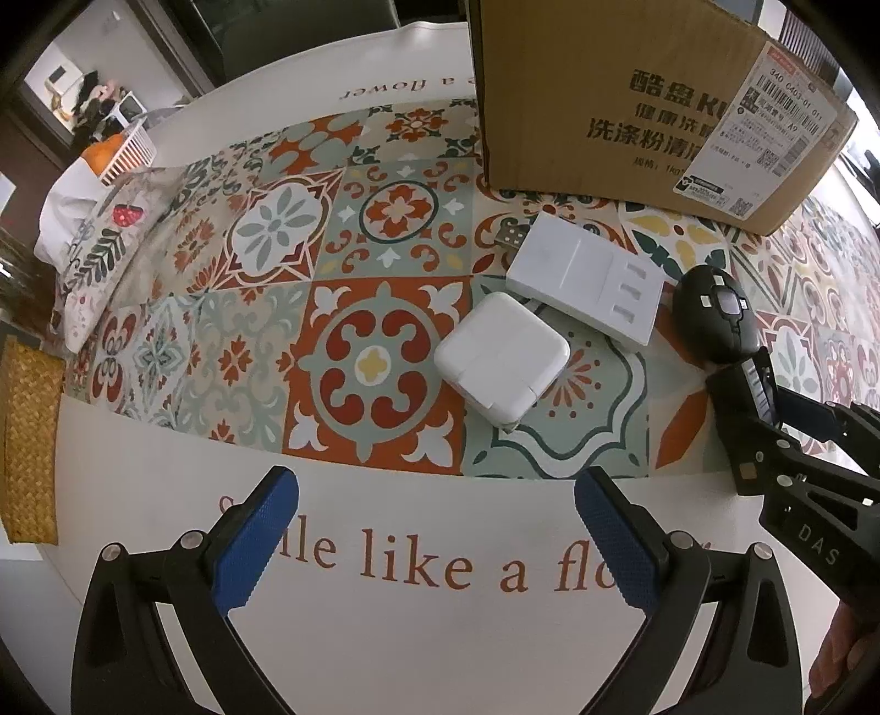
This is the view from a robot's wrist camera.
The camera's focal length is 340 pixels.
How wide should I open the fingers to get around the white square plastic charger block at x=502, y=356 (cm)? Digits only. 4.3
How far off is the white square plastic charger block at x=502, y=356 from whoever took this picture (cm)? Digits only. 13.1
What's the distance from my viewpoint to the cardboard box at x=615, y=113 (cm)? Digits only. 10.8
